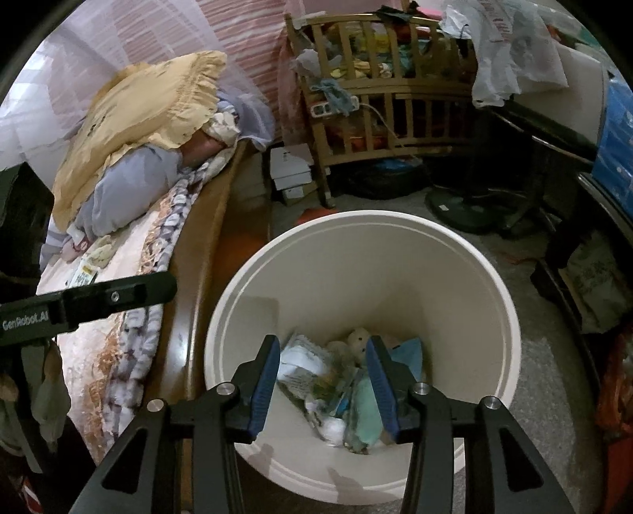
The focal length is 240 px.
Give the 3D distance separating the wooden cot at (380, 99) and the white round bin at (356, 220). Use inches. 31.3
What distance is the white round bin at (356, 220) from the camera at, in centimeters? 25.9
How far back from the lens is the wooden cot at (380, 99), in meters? 0.717
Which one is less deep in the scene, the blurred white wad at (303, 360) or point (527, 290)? blurred white wad at (303, 360)
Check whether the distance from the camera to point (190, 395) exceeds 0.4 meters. No.
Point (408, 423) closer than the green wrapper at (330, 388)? Yes.
